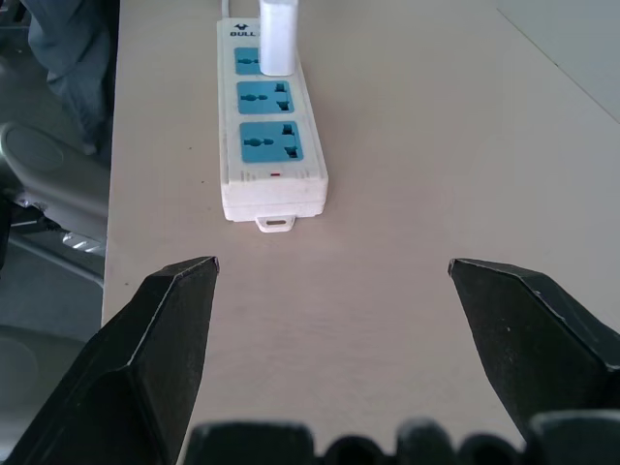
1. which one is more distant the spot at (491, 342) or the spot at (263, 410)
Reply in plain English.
For the spot at (491, 342) versus the spot at (263, 410), the deeper object is the spot at (263, 410).
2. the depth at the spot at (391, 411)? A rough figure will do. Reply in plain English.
In camera coordinates, the spot at (391, 411) has a depth of 19 cm.
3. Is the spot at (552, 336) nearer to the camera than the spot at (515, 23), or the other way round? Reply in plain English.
For the spot at (515, 23) versus the spot at (552, 336), closer to the camera is the spot at (552, 336).
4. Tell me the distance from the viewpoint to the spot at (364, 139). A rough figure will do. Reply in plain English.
The spot at (364, 139) appears at a camera distance of 30 cm.
